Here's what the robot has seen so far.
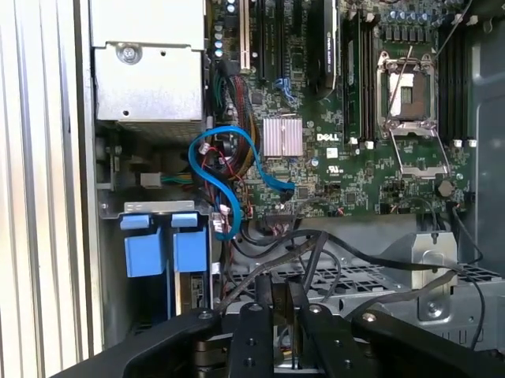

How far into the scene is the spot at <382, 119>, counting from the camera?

369 millimeters

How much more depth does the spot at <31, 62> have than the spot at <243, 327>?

232 millimeters

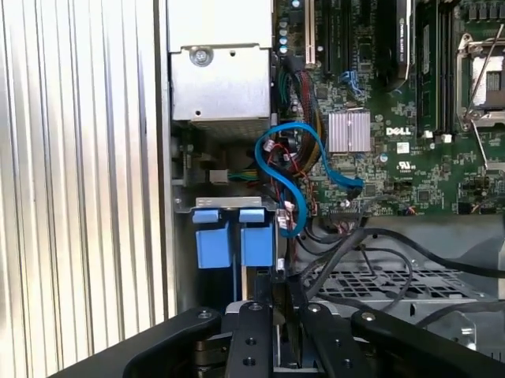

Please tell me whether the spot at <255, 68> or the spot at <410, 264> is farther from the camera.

the spot at <410, 264>

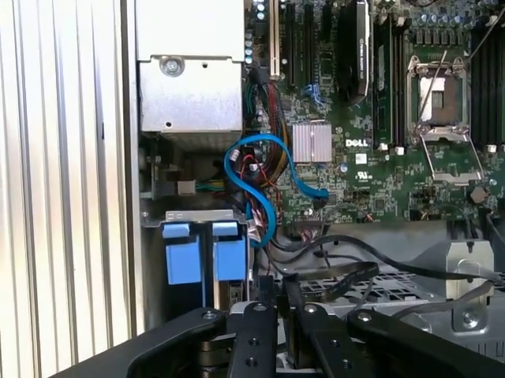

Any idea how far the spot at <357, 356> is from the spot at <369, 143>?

316 millimeters

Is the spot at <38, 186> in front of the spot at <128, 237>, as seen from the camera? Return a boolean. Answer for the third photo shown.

false

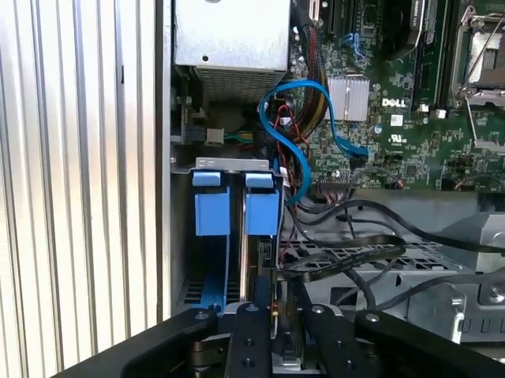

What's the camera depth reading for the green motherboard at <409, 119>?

334 millimeters

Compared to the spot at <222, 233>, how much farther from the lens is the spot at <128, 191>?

144 millimeters

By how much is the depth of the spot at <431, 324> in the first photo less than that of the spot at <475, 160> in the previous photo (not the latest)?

75 millimeters

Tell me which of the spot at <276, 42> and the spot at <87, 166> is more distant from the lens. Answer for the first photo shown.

the spot at <276, 42>

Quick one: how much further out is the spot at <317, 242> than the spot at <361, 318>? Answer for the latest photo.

242 millimeters

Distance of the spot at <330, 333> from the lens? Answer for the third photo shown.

92 millimeters

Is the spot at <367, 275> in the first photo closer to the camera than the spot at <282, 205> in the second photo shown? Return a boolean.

false

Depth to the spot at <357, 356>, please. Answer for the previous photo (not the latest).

80 millimeters

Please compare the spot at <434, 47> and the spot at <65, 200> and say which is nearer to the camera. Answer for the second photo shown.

the spot at <434, 47>

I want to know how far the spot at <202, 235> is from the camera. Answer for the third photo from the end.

211 millimeters

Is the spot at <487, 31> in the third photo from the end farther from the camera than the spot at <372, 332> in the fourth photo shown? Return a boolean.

true

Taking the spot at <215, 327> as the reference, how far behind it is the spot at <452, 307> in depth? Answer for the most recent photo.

118 millimeters

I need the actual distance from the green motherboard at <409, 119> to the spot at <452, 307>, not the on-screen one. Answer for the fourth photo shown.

200 millimeters

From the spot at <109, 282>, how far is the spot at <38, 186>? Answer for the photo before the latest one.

130 millimeters

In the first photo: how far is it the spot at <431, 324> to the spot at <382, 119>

227 millimeters

